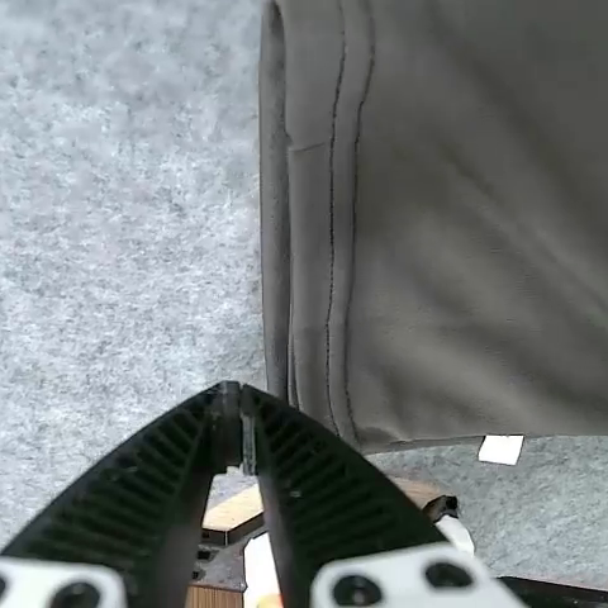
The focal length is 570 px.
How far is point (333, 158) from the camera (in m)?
0.155
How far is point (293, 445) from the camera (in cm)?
10.6
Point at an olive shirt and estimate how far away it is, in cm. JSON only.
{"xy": [476, 228], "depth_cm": 17.1}
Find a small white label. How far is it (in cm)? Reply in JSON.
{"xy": [500, 449], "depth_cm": 23.3}
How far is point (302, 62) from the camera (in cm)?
14.1
